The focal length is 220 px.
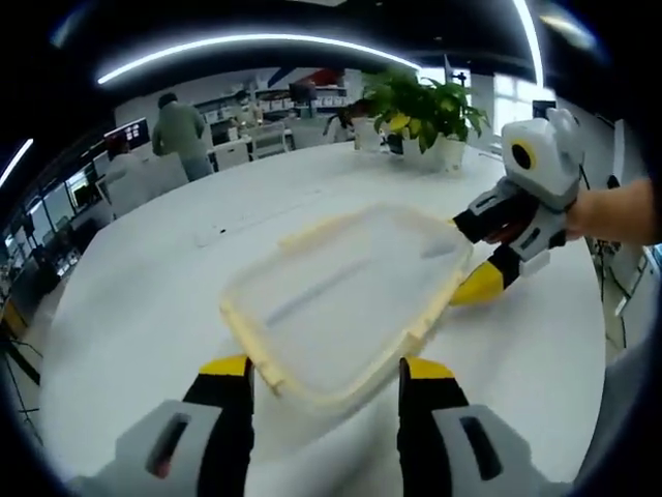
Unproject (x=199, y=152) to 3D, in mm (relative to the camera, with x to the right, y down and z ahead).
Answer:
(-1298, -1052, 1740)

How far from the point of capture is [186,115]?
1445 millimetres

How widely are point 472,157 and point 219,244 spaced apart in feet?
3.790

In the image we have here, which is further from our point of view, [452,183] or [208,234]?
[452,183]

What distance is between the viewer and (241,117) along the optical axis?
3210 mm

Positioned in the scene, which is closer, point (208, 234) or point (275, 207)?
point (208, 234)

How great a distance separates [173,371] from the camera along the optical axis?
144 mm

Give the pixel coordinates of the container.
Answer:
(347, 300)

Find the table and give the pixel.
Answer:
(134,300)

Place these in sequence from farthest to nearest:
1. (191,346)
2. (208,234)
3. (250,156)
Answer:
1. (250,156)
2. (208,234)
3. (191,346)

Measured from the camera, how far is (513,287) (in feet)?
0.634

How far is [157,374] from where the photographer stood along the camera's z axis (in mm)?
138

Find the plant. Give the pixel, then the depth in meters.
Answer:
[424,104], 0.413 meters

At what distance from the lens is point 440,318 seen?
0.589 ft

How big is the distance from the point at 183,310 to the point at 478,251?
0.385 meters

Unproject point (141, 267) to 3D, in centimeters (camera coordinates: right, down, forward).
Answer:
(-32.7, 1.8, 27.8)

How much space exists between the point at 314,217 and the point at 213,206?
270mm

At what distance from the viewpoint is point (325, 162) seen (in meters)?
0.691

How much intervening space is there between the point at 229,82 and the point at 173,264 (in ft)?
18.822

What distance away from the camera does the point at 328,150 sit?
2.902ft
